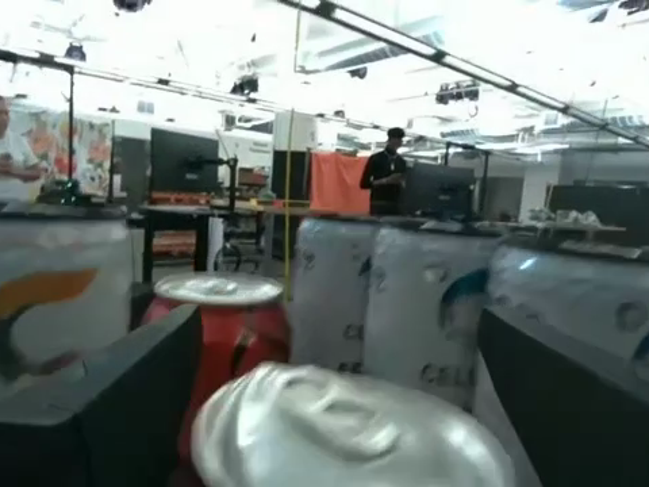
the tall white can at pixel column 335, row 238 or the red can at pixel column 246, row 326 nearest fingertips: The red can
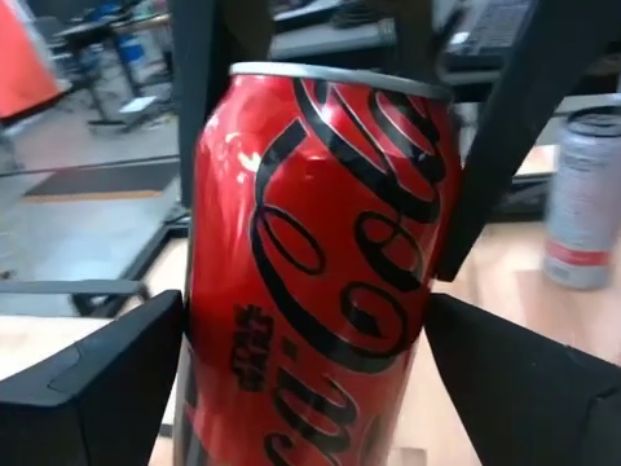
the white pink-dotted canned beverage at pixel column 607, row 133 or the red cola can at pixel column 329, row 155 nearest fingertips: The red cola can
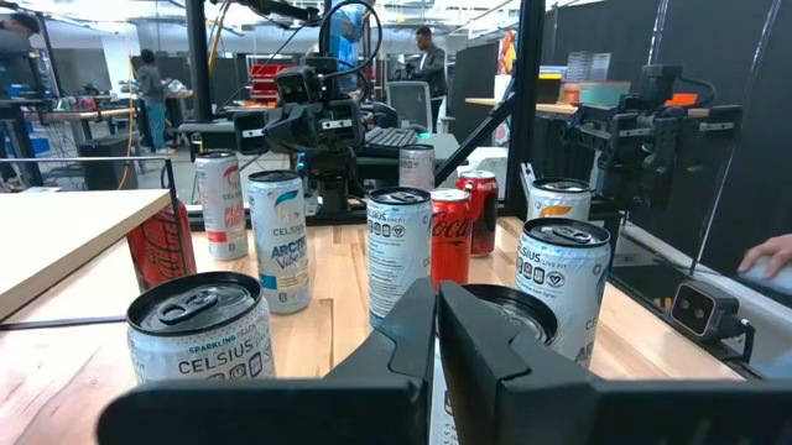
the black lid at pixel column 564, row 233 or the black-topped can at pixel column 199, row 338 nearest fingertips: The black-topped can
